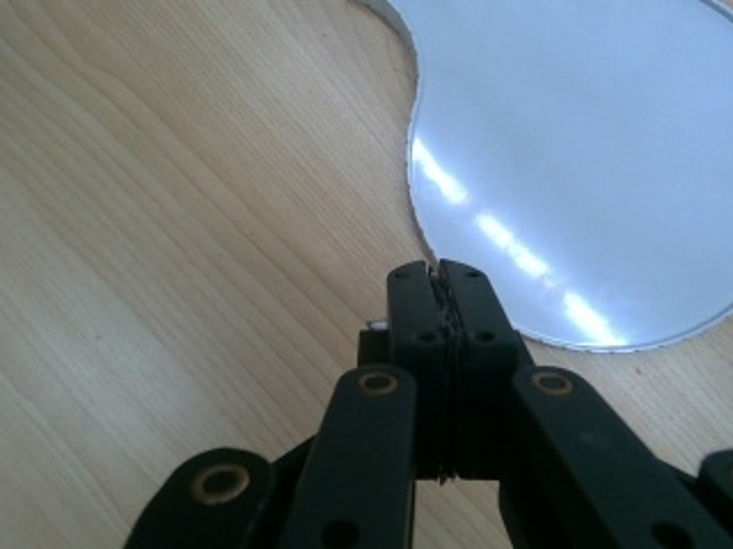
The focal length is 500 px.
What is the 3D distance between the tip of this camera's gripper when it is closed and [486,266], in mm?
108

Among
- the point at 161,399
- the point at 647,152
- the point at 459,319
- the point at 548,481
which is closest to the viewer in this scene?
the point at 548,481

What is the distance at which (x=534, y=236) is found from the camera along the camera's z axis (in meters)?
0.214

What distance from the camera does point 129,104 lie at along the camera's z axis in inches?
9.91

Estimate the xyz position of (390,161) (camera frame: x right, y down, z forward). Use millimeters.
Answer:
(12, -53, 234)

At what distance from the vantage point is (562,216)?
0.701 ft

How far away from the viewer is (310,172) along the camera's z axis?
238mm

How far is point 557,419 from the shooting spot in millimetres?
62

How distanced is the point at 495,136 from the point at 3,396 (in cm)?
26.6

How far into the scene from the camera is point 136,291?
24.5cm

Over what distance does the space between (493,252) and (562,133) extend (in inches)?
2.44

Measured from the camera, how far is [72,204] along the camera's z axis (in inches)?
9.92

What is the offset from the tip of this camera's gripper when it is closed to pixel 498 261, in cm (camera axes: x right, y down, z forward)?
(4.3, -1.2, 10.1)

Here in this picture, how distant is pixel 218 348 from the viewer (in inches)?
9.36

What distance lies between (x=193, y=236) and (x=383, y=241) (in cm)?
9.2

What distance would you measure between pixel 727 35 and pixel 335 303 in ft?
0.695

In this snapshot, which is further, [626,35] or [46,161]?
[46,161]

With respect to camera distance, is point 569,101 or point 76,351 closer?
point 569,101

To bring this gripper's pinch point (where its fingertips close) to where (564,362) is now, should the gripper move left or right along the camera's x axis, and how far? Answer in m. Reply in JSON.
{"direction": "right", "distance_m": 0.074}

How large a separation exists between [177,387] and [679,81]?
10.55 inches

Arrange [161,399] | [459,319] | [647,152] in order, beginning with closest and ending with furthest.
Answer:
[459,319], [647,152], [161,399]

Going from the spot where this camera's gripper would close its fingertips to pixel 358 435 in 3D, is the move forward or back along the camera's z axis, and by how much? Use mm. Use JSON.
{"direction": "back", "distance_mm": 51}

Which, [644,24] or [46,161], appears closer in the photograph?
[644,24]

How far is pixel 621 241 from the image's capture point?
0.687ft

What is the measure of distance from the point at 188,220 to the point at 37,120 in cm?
9.6

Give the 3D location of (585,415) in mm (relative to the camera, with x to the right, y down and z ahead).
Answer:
(29, 18, 63)

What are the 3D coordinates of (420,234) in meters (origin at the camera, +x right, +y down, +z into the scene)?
(0.025, -0.019, 0.230)
